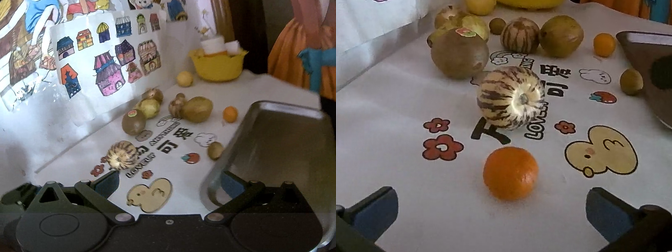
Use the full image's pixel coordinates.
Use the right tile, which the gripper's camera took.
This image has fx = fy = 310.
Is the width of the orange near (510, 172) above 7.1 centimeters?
No
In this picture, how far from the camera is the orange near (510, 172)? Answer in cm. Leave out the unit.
17.6
